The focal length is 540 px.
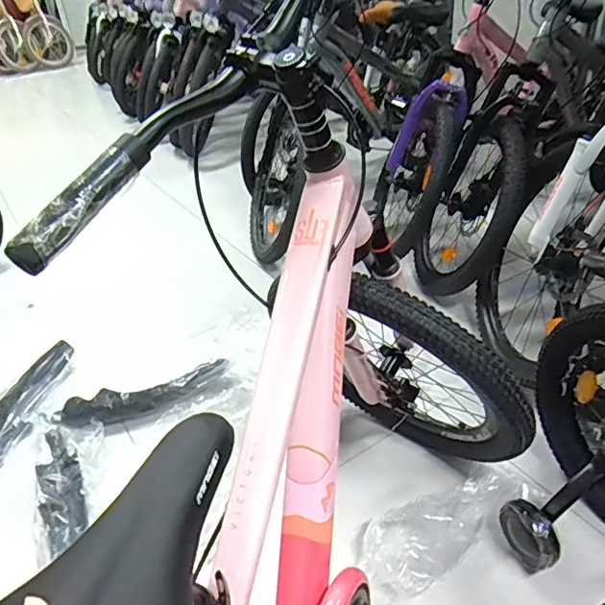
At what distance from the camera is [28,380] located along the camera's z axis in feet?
4.152

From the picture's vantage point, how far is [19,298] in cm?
160.8

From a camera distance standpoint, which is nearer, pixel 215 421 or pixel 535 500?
pixel 215 421

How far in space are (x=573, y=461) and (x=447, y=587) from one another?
308 mm

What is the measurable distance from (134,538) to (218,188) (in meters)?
1.799

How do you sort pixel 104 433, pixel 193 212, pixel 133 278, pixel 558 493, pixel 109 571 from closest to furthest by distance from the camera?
pixel 109 571 → pixel 558 493 → pixel 104 433 → pixel 133 278 → pixel 193 212

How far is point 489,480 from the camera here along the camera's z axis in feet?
3.360

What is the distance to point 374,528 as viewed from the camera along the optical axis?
89.1 cm

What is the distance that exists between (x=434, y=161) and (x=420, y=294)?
357 millimetres

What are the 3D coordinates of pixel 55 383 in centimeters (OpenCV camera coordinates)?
(-59.4, 19.5, 130.2)

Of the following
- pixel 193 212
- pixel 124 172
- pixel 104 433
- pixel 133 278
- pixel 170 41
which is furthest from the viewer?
pixel 170 41

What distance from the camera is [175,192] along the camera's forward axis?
6.959 ft

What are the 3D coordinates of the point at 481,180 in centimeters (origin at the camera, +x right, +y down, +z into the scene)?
(45.0, -30.7, 136.1)

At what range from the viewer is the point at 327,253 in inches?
21.05

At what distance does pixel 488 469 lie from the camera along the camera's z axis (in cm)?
101.4

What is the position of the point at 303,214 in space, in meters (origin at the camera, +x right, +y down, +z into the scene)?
(0.001, -0.090, 0.557)

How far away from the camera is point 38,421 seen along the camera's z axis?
117.5cm

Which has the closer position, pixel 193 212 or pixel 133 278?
pixel 133 278

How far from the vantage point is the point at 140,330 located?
1.448 meters

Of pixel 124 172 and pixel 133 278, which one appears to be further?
pixel 133 278

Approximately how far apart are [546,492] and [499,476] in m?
0.089

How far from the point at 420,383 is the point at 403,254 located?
0.713 meters

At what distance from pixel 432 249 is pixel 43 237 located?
1368mm
